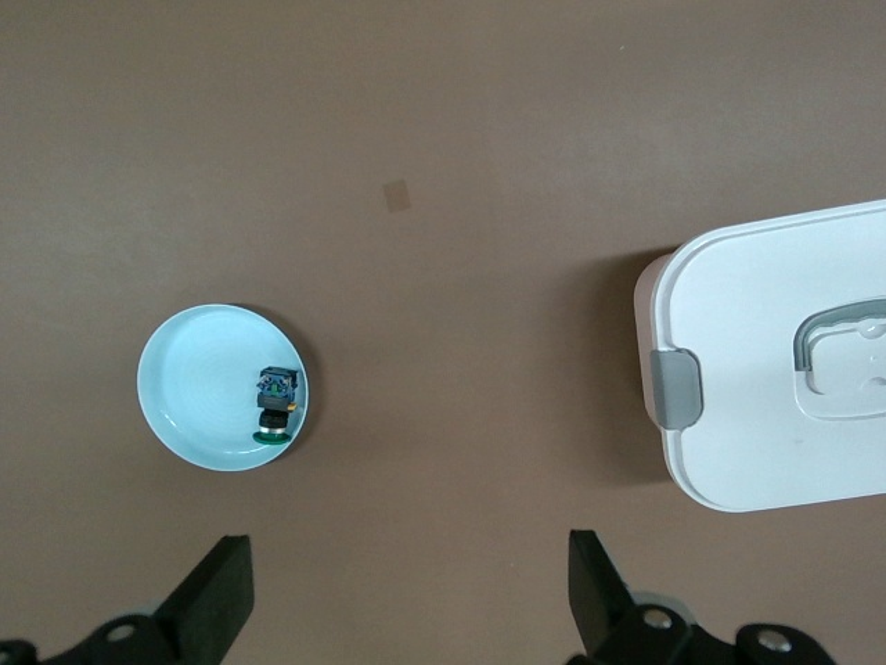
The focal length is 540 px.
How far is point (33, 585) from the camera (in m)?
0.635
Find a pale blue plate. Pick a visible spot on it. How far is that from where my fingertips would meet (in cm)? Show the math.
Where the fingertips would meet: pixel (413, 541), depth: about 16.4 cm
Pale blue plate: pixel (201, 363), depth: about 58.4 cm
Forward = object depth - fingertip depth = 58.4 - 16.4 = 42.0 cm
Right of the fingertips: about -25.8 cm
Down from the fingertips: about -3.5 cm
Distance = sqrt(forward^2 + right^2 + down^2) = sqrt(42.0^2 + (-25.8)^2 + (-3.5)^2) = 49.4 cm
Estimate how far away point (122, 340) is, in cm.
58.2
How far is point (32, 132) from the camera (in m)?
0.547
